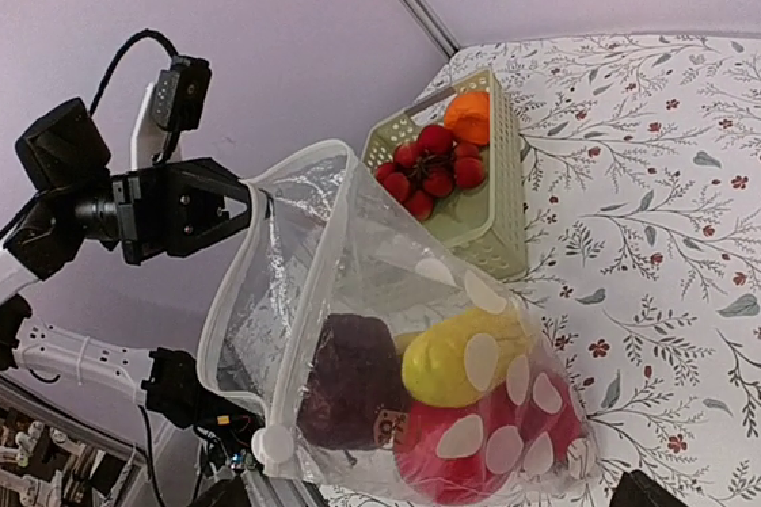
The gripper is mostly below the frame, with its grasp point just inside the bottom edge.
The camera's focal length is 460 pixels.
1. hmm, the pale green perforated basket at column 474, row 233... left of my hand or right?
Right
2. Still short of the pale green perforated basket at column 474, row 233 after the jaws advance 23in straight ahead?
No
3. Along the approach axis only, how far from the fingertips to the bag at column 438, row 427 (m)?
0.097m
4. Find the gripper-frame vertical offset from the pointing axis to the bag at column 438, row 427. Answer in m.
Down: 0.071m
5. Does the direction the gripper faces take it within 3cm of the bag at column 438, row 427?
No
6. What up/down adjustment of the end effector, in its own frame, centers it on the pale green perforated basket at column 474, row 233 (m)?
Down: 0.053m
